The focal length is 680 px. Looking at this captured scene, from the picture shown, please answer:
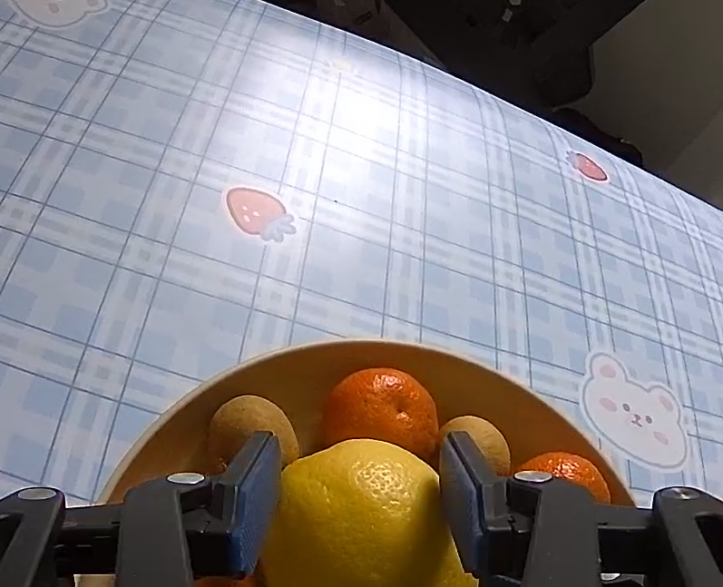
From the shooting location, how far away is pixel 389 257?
0.28 metres

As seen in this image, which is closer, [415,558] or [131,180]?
[415,558]

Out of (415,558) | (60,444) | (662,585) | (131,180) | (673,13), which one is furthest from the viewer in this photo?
(673,13)

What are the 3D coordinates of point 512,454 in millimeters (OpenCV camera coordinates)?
(53, 57, 230)

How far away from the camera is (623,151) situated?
121.1 centimetres

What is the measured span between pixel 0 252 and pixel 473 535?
188 mm

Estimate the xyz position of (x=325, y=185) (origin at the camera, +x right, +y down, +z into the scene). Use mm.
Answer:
(-16, -47, 292)

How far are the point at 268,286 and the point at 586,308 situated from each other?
0.16 metres

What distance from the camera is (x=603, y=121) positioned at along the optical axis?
4.109 ft

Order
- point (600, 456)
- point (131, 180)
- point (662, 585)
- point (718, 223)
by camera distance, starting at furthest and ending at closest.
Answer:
1. point (718, 223)
2. point (131, 180)
3. point (600, 456)
4. point (662, 585)

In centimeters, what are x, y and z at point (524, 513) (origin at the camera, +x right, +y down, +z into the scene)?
(2.6, 3.6, 10.4)

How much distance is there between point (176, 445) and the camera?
180 mm

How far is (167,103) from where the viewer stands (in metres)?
0.28

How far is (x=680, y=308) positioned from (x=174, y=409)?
0.934 ft

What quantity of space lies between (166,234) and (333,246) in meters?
0.07

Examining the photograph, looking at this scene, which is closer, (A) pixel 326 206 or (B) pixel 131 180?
(B) pixel 131 180

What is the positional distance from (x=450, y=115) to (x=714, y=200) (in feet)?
2.26

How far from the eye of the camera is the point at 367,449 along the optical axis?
0.505 ft

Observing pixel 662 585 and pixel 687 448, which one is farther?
pixel 687 448

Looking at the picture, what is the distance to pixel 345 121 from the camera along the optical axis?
1.059 feet

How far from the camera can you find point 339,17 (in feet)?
3.85

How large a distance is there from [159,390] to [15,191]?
0.315 ft

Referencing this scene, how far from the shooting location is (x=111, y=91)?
0.906 ft
